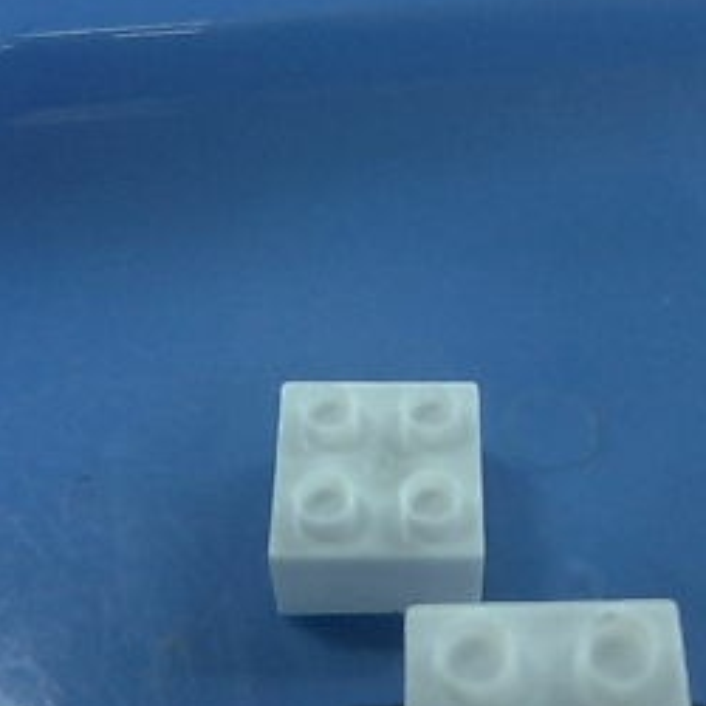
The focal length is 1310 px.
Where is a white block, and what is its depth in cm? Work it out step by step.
Position in the image: (377, 464)
Edges: (377, 385), (377, 611)
Size in pixels = 611 - 385 = 226 px
Actual size ≈ 3.5 cm
Distance from the camera = focal length · actual size / size in pixels = 1310 · 3.5 / 226 = 20.3 cm
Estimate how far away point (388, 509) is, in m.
0.197
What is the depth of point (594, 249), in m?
0.256
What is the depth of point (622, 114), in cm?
27.9
